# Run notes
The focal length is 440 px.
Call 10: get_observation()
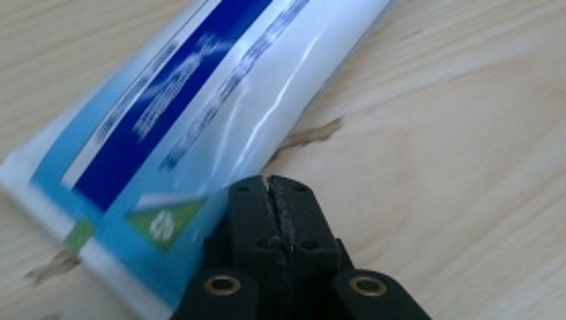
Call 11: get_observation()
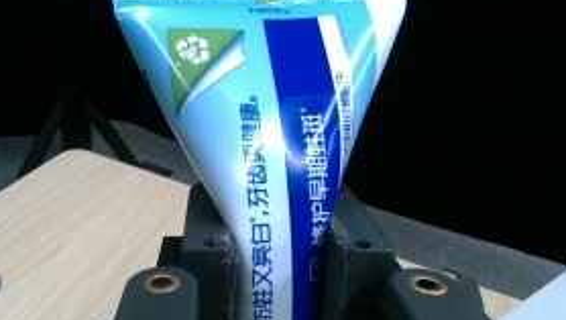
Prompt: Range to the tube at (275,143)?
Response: Around 8.4 centimetres.

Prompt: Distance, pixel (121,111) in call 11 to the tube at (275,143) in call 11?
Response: Estimated: 157.4 centimetres.

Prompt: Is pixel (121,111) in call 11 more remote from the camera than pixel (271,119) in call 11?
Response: yep

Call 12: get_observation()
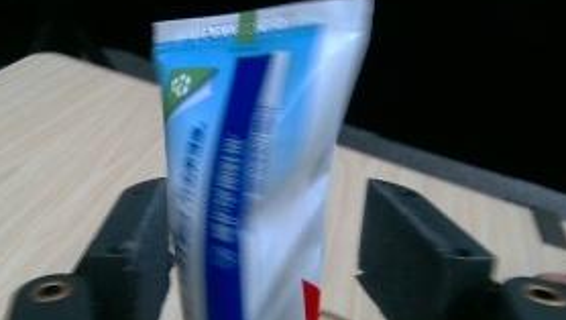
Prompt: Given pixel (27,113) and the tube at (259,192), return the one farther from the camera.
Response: Pixel (27,113) is further.

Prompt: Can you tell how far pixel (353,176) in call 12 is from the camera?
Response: It's about 39.0 centimetres away.

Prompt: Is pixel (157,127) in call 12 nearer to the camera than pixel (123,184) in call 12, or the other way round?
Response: Should be pixel (123,184) in call 12.

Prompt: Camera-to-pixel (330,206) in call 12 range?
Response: About 35.1 centimetres.

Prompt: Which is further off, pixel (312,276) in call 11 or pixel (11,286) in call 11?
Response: The farther one is pixel (11,286) in call 11.

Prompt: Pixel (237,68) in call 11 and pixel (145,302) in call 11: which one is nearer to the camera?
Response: Pixel (145,302) in call 11 is in front.

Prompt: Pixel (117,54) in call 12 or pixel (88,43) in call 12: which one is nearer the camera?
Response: It looks like pixel (88,43) in call 12 is nearer.

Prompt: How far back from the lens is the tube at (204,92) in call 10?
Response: It's roughly 12.2 centimetres from the lens.

